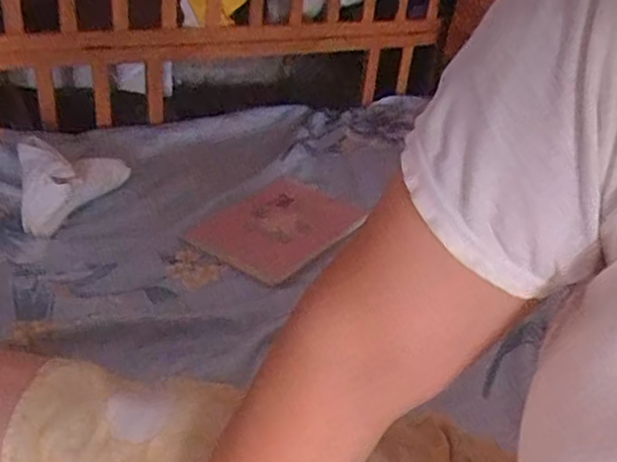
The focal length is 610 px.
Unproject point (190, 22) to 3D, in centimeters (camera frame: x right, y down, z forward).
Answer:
(-21.3, -37.8, 109.0)

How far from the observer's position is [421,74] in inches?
57.22

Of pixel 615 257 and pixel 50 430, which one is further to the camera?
pixel 50 430

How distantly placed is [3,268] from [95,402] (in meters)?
0.38

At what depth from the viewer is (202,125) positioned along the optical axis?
1.14m

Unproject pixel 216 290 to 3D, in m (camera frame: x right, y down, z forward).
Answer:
(-0.120, 0.077, 0.786)

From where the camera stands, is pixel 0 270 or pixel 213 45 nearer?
pixel 0 270

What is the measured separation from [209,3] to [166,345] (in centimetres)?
66.9

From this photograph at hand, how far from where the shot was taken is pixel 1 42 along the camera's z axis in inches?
38.99

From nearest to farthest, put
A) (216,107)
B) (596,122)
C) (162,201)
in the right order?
(596,122) → (162,201) → (216,107)

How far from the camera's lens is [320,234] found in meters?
0.94

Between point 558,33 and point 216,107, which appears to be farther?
point 216,107

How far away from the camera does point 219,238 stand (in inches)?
35.14

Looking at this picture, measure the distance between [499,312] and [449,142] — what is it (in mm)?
89

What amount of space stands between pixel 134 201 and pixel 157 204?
3.5 centimetres

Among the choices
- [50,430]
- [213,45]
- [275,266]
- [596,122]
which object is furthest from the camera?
[213,45]

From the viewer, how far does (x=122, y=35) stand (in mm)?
1025

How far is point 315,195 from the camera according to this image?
103.6 cm

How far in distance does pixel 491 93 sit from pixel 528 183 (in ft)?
0.13

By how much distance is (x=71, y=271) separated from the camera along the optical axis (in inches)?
30.69

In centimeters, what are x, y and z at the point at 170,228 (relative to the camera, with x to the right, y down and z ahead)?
(-20.5, -0.3, 89.5)

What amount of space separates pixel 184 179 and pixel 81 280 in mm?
332

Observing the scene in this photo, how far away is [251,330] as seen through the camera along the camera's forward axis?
71.4cm
